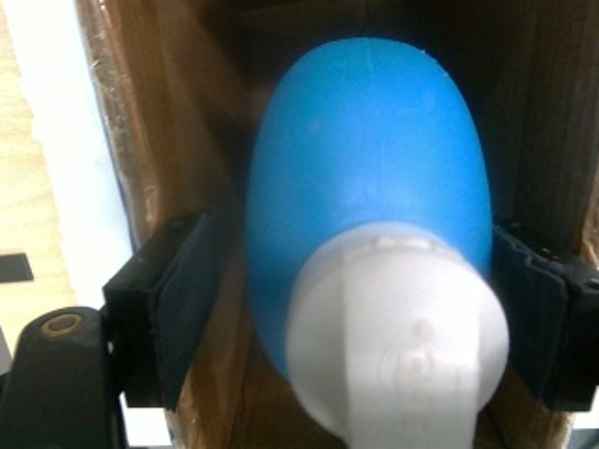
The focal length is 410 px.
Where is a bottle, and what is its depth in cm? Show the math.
Location: (336, 133)
Edge pixels: (247, 264), (490, 231)
Size in pixels = √((490 - 247)² + (264 - 231)²) = 245 px
True size ≈ 4.7 cm
Distance from the camera = focal length · true size / size in pixels = 410 · 4.7 / 245 = 7.9 cm
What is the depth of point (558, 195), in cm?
8.4
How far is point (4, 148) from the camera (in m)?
0.27
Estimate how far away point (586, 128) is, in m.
0.08
